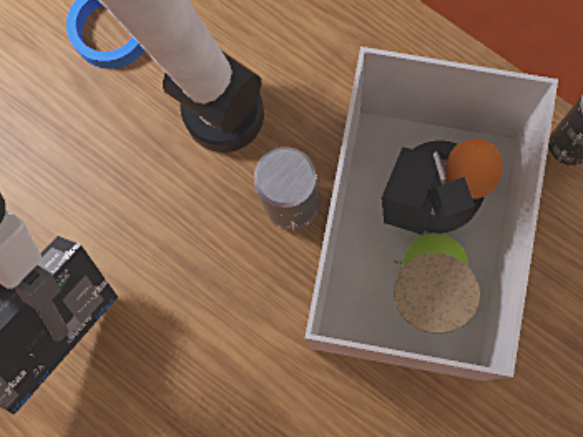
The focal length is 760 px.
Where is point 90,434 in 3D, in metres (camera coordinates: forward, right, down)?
(0.883, -0.234, 0.252)

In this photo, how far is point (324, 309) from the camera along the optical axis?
895 mm

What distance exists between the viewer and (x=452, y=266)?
0.81m

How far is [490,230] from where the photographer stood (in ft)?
2.97

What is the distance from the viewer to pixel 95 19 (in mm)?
1003

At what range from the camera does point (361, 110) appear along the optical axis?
94.2 centimetres

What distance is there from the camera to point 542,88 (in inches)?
30.86

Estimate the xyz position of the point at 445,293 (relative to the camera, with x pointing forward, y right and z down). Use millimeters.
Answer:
(798, 164, 79)

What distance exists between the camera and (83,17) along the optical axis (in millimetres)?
997

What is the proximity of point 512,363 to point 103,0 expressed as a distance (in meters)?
0.47

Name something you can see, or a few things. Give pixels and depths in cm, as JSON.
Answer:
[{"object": "box", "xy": [411, 191], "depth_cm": 81.9}, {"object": "cube", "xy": [450, 198], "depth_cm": 78.6}]

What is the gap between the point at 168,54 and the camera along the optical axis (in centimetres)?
69.2
